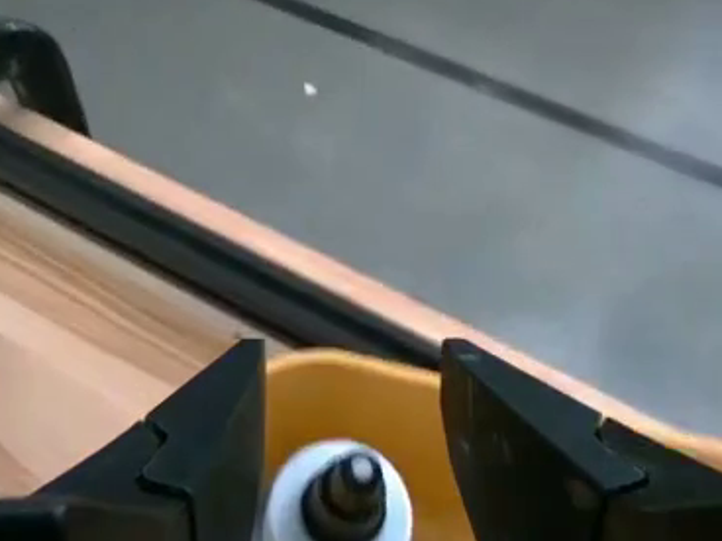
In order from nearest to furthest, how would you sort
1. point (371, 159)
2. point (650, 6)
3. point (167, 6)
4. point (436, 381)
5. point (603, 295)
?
point (436, 381), point (603, 295), point (371, 159), point (167, 6), point (650, 6)

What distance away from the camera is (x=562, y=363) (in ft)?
4.05

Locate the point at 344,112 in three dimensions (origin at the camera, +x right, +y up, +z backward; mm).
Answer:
(-43, 381, -1526)

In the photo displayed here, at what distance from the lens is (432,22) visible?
178.4 centimetres

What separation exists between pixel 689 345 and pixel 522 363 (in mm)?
1205

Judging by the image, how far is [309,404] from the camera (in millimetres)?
163

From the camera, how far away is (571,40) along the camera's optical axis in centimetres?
182.4

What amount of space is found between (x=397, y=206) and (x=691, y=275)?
2.081ft

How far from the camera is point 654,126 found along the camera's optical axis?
166.6cm

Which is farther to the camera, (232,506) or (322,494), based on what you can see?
(322,494)

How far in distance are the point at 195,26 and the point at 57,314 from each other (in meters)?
1.59

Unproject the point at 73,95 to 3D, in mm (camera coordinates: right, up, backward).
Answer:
(-148, 90, -311)

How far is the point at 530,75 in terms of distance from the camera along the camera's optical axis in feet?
5.60

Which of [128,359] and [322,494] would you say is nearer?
[322,494]

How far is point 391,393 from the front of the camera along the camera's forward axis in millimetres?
160

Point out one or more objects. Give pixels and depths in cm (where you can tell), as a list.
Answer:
- bin (436, 459)
- white-capped bottle (334, 512): 10.4 cm

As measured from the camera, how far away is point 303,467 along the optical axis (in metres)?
0.11

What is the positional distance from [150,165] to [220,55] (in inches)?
16.21
